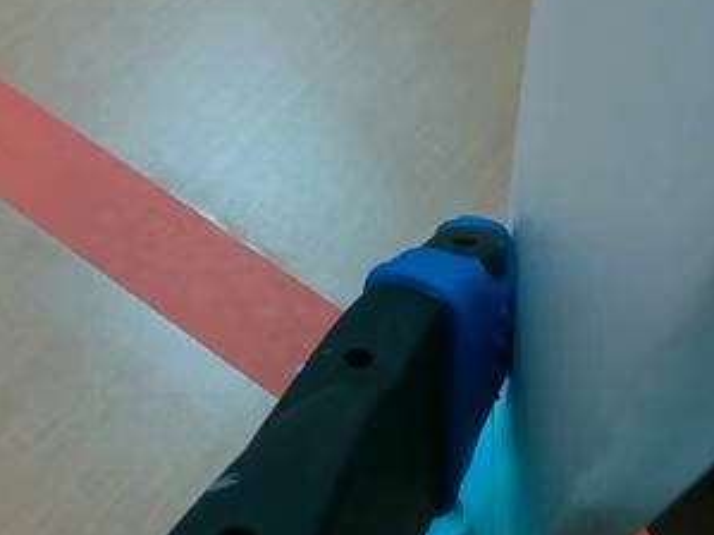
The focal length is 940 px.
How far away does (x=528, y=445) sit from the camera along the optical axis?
10.8cm

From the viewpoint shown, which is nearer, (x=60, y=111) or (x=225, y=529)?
(x=225, y=529)

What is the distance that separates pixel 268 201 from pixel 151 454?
5.0 centimetres

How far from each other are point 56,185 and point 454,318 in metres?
0.104

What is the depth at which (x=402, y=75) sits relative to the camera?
0.192 metres

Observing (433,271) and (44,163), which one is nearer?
(433,271)

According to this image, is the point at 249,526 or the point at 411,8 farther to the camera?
the point at 411,8

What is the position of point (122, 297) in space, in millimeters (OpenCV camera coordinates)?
(-41, 5, 173)

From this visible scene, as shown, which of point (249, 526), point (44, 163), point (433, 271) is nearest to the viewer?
point (249, 526)

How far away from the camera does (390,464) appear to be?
9.1 cm

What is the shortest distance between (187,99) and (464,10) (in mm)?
61

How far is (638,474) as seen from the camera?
77mm

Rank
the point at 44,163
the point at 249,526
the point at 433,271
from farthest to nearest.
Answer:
1. the point at 44,163
2. the point at 433,271
3. the point at 249,526

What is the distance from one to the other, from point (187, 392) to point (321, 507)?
94 mm

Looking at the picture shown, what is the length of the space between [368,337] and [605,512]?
3.0 cm

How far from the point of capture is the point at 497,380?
0.118m

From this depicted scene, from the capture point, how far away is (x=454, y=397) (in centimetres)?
11.2

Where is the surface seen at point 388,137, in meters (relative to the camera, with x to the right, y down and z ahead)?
(0.006, -0.026, 0.185)

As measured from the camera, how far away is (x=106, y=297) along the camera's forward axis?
17.4 cm

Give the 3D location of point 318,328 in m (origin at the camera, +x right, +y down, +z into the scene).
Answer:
(-0.006, 0.011, 0.169)

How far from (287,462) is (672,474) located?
0.032m

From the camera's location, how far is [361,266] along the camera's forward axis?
174 millimetres

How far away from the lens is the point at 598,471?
78mm
